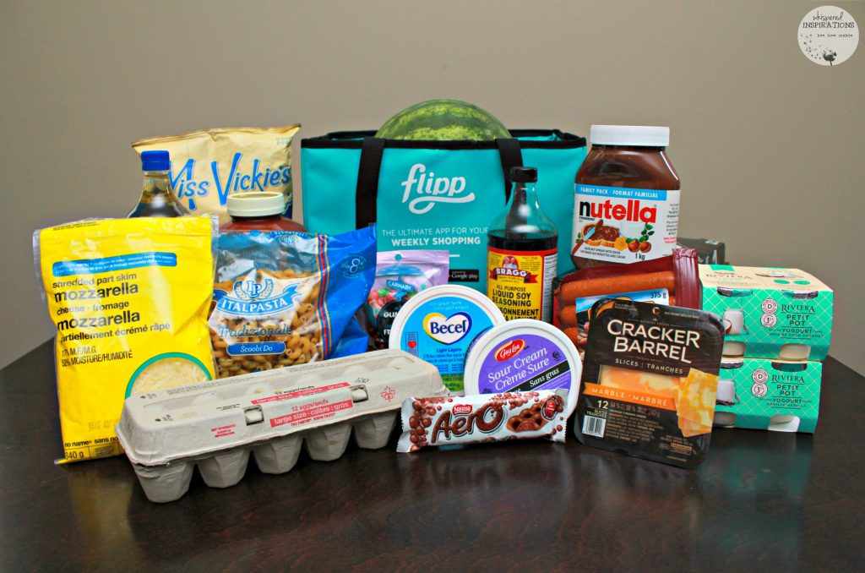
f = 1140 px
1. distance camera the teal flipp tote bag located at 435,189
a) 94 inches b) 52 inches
b
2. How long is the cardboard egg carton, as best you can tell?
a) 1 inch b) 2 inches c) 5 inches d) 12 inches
d
